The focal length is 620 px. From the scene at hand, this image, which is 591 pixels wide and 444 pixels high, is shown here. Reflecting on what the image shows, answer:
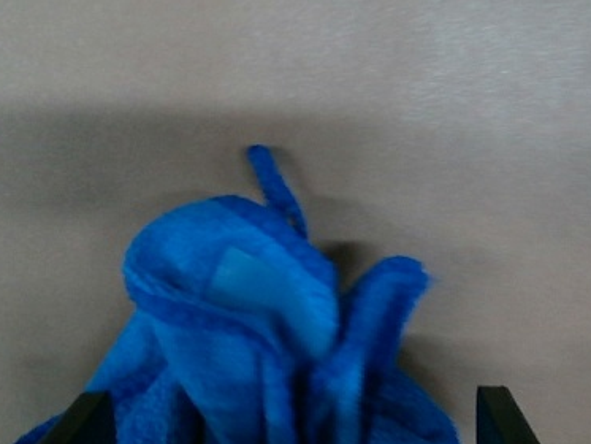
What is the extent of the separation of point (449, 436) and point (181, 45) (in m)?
0.125

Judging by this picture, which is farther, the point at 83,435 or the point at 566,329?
the point at 566,329

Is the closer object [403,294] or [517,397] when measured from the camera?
[403,294]

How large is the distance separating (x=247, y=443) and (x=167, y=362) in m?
0.029

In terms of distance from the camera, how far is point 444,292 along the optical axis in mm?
177

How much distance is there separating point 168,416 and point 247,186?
0.206 feet

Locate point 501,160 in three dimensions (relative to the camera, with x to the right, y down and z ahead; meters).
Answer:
(0.058, -0.017, 0.169)

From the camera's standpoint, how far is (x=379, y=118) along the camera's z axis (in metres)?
0.168

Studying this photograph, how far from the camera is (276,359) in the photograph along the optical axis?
0.147 metres

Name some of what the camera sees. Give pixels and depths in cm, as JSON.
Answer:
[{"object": "cloth", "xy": [270, 397], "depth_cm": 14.7}]

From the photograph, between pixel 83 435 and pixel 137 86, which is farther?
pixel 137 86

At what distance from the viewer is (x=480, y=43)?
162mm

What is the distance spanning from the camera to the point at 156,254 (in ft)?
0.492

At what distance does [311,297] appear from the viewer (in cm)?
14.6

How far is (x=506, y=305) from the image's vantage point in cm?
17.7

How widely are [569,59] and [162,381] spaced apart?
0.454 ft

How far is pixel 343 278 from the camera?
0.178 m

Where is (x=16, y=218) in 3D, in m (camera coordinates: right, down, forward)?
(-0.079, -0.001, 0.179)
